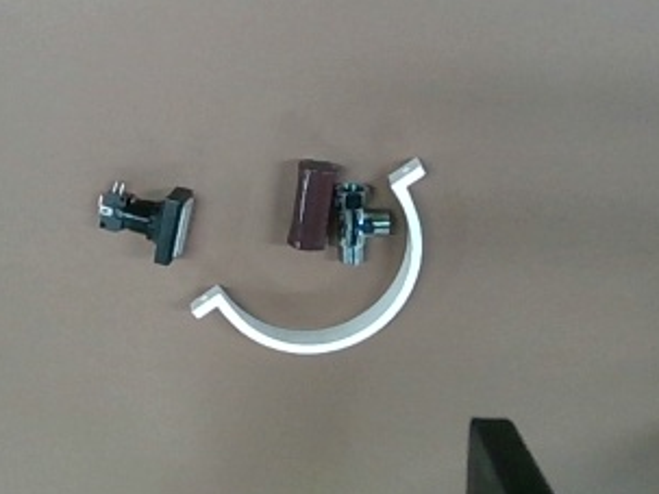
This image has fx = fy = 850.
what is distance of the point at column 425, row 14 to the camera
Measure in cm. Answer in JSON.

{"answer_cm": 58}

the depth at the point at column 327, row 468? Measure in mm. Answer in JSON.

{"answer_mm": 702}

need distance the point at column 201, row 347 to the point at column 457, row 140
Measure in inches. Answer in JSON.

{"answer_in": 10}

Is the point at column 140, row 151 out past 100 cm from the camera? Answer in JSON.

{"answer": false}

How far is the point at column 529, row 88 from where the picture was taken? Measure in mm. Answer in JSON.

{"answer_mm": 608}

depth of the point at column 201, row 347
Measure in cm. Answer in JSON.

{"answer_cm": 66}

